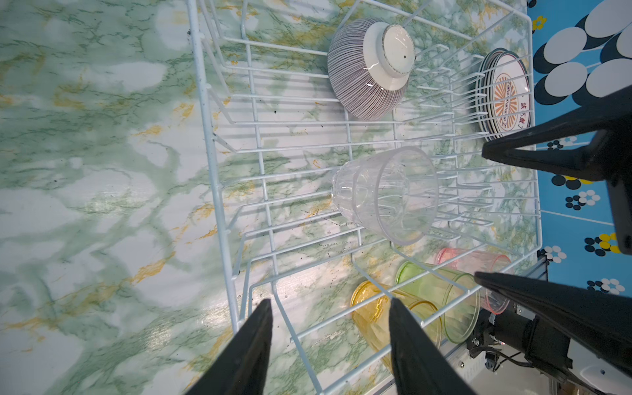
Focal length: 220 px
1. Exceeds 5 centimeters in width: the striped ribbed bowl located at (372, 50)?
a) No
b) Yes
b
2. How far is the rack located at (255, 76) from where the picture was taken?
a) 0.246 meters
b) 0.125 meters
a
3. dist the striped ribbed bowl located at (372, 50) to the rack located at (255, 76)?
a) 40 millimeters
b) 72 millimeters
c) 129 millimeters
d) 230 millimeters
c
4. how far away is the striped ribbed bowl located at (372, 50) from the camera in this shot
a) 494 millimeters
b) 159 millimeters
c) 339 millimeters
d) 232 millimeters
d
